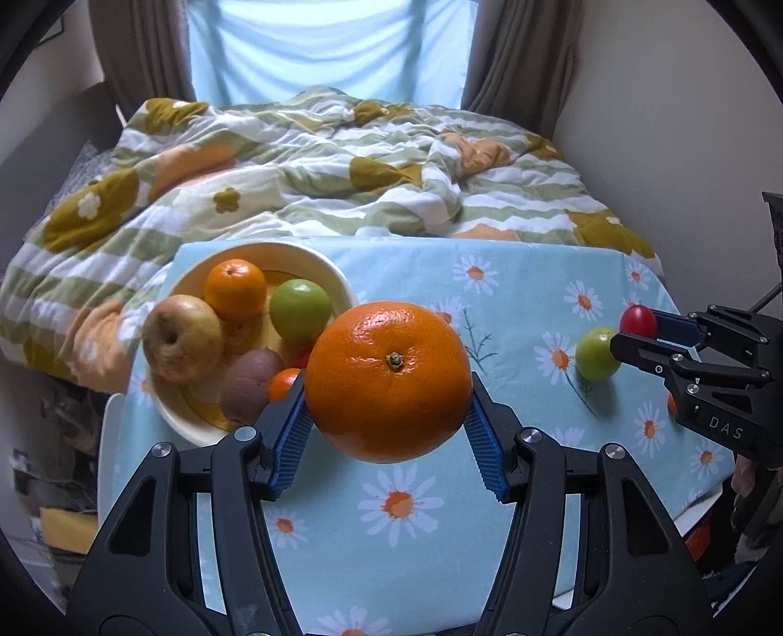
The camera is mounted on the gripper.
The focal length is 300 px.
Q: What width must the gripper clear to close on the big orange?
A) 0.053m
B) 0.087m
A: A
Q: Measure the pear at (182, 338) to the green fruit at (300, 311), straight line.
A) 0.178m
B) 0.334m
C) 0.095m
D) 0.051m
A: C
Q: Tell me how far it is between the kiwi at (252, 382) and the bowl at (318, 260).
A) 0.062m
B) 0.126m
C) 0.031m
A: B
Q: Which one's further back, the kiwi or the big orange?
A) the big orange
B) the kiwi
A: B
